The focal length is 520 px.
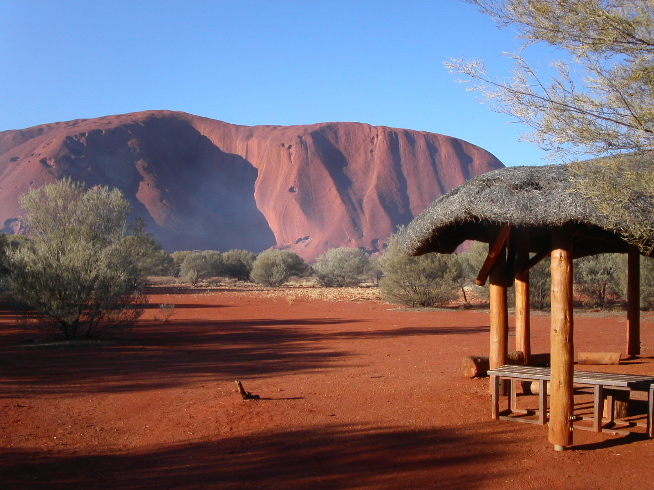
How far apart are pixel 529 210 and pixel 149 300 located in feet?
82.4

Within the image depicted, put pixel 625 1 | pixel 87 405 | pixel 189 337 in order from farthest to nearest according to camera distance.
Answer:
pixel 189 337 → pixel 87 405 → pixel 625 1

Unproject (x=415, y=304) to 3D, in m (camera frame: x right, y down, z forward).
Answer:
(4.12, 2.78, 24.52)

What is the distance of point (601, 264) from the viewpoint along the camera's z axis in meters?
22.0

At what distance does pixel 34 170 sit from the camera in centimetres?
7381

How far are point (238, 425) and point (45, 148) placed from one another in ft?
280

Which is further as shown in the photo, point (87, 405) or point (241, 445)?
point (87, 405)

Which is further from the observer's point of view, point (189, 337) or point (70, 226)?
point (70, 226)

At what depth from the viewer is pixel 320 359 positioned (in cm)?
1048

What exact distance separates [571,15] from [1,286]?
63.7 ft

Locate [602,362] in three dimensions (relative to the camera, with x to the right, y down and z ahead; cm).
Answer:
(477, 204, 909)

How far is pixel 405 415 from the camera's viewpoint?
19.6 feet

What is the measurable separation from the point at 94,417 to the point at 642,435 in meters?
5.99

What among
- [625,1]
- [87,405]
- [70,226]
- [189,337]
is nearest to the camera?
[625,1]

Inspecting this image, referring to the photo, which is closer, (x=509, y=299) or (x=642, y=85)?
(x=642, y=85)

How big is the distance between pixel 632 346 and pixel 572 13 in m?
7.16

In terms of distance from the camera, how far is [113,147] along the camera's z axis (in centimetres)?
7975

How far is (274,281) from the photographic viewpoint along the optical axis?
43.6m

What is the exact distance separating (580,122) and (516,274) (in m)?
2.33

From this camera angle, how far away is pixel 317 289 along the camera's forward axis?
126 feet

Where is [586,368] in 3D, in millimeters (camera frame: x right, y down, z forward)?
(4449, 2114, 8992)

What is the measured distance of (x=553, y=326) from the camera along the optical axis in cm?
472

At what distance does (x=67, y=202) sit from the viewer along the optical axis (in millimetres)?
18781
